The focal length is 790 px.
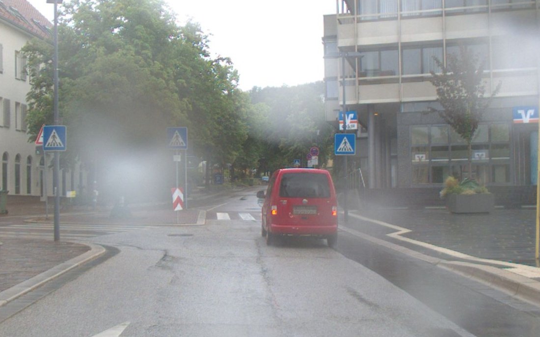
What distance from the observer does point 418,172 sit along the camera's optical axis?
42400 mm

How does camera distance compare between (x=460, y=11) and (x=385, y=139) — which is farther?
(x=385, y=139)

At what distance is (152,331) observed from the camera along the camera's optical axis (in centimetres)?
821

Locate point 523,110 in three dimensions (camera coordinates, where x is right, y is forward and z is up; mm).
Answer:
(12741, 40849, 2796)

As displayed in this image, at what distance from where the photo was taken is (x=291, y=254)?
56.3ft

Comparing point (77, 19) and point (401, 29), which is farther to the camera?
point (401, 29)

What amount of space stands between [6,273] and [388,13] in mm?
37476

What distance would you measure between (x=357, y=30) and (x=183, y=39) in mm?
13270

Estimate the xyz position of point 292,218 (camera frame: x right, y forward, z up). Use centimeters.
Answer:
(51, 1861, -110)

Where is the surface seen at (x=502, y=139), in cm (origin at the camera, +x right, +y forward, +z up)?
(1192, 4154, 142)

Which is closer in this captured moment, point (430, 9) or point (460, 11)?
point (430, 9)

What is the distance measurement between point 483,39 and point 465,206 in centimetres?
1814

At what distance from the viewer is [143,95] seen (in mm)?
29618

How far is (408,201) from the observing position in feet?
117

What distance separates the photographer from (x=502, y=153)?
41540 millimetres

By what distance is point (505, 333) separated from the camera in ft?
27.9

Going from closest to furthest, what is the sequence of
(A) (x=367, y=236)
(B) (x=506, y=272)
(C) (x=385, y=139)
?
(B) (x=506, y=272) < (A) (x=367, y=236) < (C) (x=385, y=139)

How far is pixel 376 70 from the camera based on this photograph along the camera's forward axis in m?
52.8

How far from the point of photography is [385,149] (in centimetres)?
5699

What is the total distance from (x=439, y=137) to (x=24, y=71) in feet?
73.3

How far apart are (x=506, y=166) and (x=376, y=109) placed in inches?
462

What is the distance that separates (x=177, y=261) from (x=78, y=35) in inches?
1203

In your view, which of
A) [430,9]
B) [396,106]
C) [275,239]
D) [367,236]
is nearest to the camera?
[275,239]
